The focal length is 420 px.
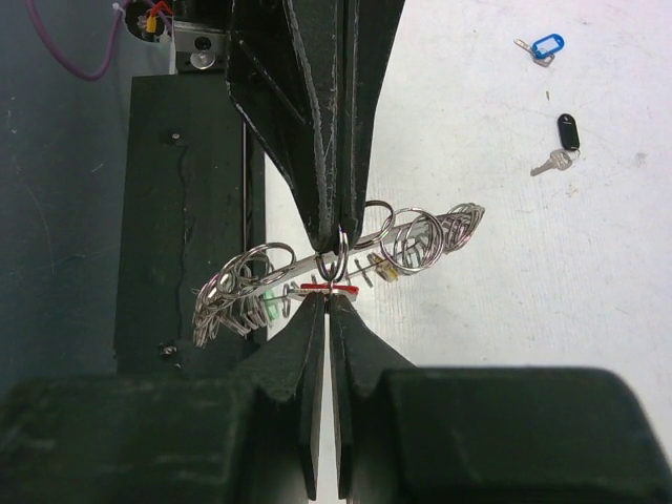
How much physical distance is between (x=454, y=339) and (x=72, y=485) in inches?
16.79

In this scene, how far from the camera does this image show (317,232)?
129 millimetres

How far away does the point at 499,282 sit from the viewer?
0.439 m

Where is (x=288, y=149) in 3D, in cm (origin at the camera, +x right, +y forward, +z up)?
(-1.6, 14.4, 3.5)

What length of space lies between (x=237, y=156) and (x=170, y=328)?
20.1 centimetres

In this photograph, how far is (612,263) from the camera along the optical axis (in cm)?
44.5

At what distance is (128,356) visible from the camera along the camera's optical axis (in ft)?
1.367

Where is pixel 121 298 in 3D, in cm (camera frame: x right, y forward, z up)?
(-22.3, 43.1, -5.1)

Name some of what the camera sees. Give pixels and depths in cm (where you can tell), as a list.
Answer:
- black key [567,131]: 48.2 cm
- red key [331,286]
- white table [588,315]: 43.1 cm
- keyring [343,258]
- blue key [546,47]: 50.8 cm

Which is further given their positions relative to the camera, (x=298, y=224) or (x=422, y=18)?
(x=422, y=18)

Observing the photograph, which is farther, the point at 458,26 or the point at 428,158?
the point at 458,26

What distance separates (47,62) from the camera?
504 millimetres

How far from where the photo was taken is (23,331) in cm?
42.3

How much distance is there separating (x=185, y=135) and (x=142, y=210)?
99 mm

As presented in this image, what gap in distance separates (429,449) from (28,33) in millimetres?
686

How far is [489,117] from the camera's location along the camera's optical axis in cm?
48.9

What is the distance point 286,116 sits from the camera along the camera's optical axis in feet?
0.472

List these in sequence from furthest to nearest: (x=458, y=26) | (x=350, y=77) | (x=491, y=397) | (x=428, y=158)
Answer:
(x=458, y=26)
(x=428, y=158)
(x=350, y=77)
(x=491, y=397)
